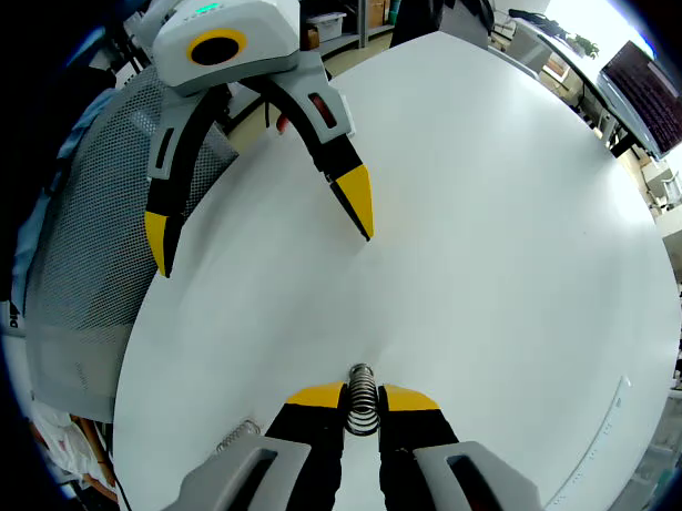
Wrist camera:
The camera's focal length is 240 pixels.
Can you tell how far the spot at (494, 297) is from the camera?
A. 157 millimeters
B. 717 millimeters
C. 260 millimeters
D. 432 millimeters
A. 157 millimeters
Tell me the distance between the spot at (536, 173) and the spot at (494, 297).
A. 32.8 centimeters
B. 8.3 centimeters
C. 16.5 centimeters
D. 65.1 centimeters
C. 16.5 centimeters
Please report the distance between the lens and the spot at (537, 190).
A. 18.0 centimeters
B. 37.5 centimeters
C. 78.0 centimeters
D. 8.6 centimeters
A. 18.0 centimeters
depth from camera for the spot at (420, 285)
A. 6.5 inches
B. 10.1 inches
A. 6.5 inches
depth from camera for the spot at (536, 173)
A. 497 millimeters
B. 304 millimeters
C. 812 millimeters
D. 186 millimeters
D. 186 millimeters
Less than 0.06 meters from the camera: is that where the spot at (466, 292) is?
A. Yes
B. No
B. No
